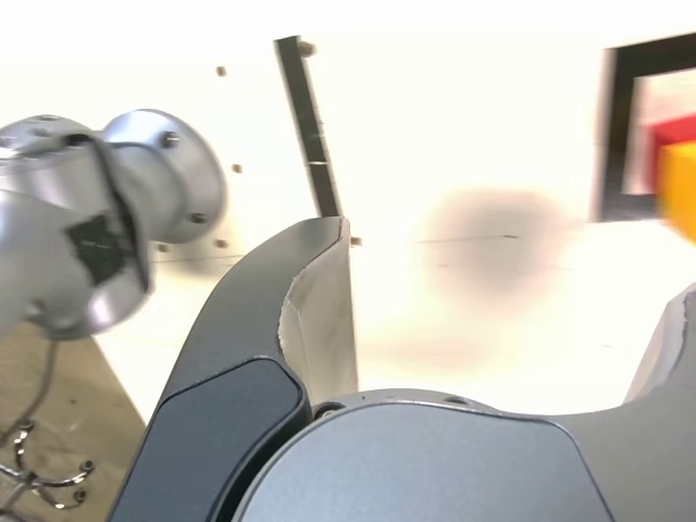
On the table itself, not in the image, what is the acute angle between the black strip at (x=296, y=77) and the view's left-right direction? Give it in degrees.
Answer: 78
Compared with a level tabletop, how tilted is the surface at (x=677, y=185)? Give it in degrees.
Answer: 83
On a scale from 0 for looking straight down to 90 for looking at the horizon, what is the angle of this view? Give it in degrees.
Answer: 33
